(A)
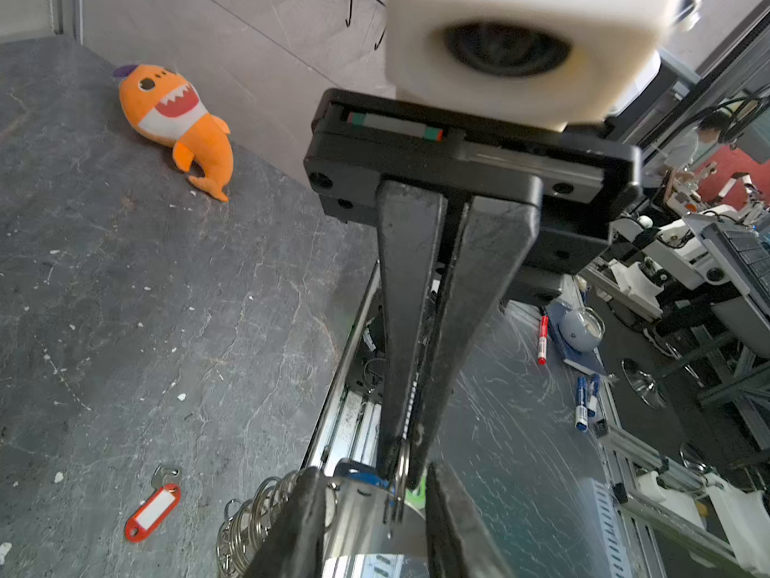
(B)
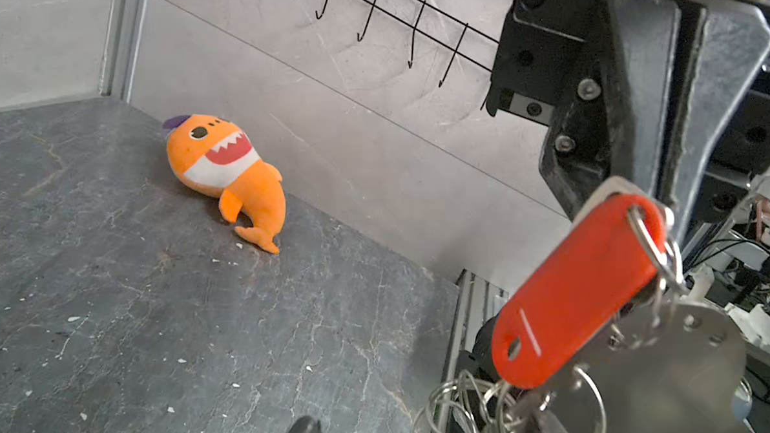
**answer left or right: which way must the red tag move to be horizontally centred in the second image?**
Left

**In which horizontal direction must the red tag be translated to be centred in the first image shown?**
Right

